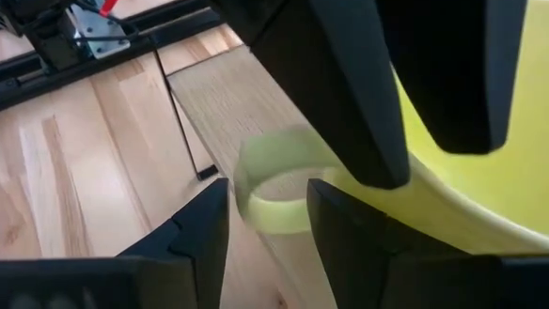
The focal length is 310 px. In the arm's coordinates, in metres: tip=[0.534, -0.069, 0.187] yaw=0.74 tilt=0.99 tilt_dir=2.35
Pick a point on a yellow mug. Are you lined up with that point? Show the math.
Yellow mug: at (483, 220)
Spot straight below the gripper: (276, 190)
Offset right in the picture ≈ 0.041 m
Offset up in the picture ≈ -0.026 m
Picture right, in the arm's axes = (cos(yaw), sin(yaw)) = (cos(0.74), sin(0.74)) = (0.738, 0.674)
Picture up, in the arm's axes = (-sin(yaw), cos(yaw)) = (-0.674, 0.738)
Move = offset right × picture right + offset up × picture up = 0.041 × (0.738, 0.674) + (-0.026) × (-0.674, 0.738) = (0.048, 0.008) m
Goal = tip + move = (0.534, -0.069) + (0.048, 0.008) = (0.582, -0.061) m
Distance to move = √(0.048² + 0.008²) = 0.049 m
Lined up (within 0.02 m)? 0.049 ≥ 0.02, so no
